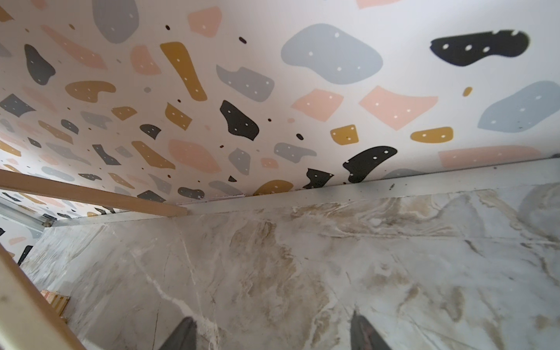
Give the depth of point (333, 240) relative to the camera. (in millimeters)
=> 209 mm
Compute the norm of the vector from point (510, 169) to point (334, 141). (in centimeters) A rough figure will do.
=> 12 cm
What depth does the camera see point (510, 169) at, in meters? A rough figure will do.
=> 0.19 m
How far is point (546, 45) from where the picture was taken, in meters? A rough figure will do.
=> 0.14 m
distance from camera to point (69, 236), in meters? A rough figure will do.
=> 0.53 m
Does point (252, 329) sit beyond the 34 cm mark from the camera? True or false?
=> false
